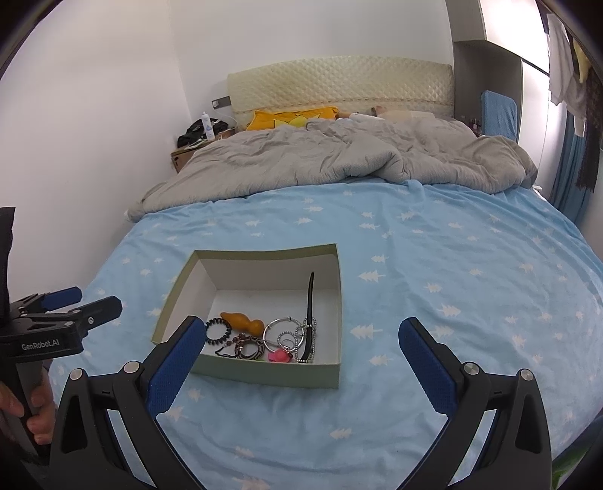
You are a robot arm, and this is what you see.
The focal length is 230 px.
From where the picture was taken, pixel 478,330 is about 27.9 cm away.
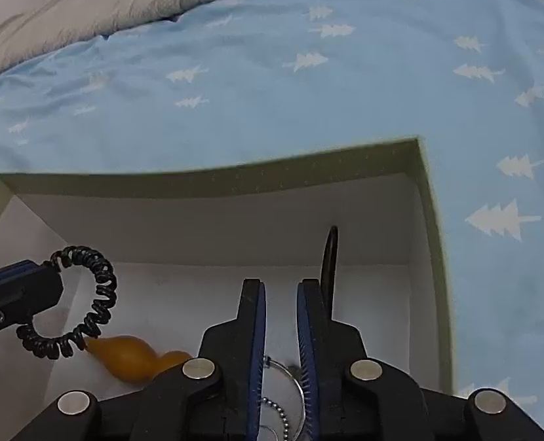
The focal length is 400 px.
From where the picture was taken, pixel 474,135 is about 26.4 cm away.
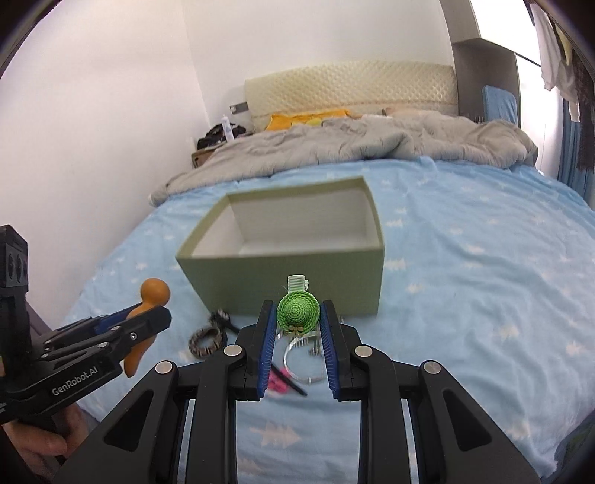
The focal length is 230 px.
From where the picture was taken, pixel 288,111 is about 156.1 cm away.
